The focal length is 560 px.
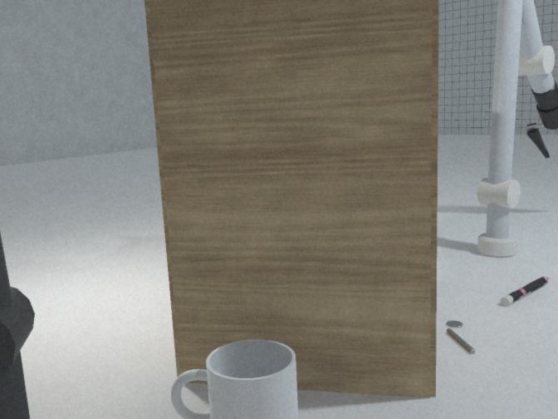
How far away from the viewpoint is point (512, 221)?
139.1cm

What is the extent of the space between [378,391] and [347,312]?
0.10 meters

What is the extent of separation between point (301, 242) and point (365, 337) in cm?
12.4

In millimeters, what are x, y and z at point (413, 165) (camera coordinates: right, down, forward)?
(134, -43, 563)

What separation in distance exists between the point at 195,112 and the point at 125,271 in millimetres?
611

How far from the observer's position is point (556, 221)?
4.495ft

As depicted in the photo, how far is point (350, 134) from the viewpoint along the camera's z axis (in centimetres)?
56.8

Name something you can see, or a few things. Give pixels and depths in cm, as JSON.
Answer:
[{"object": "marker", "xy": [524, 291], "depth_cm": 88.2}, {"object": "mug", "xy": [245, 392], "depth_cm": 50.5}]

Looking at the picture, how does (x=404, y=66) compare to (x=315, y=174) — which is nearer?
(x=404, y=66)

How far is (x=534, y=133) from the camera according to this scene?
4.220 feet

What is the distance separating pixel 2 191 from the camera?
233.4 centimetres

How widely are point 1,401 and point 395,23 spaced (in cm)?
47.3

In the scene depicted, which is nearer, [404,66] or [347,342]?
[404,66]

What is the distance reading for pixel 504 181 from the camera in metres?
1.08

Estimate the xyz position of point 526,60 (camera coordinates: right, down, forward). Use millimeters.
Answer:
(496, -299, 1142)

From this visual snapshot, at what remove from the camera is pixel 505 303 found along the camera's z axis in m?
0.85

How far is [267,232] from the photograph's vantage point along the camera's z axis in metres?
0.61

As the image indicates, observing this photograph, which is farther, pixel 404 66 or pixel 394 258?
pixel 394 258
